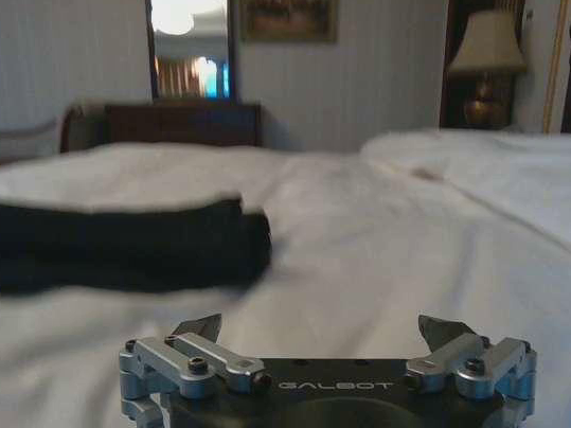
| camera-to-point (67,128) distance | 2.9m. |
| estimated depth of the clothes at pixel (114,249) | 0.3m. |
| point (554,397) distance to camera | 0.2m. |
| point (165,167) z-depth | 1.0m. |
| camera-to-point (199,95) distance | 3.6m. |
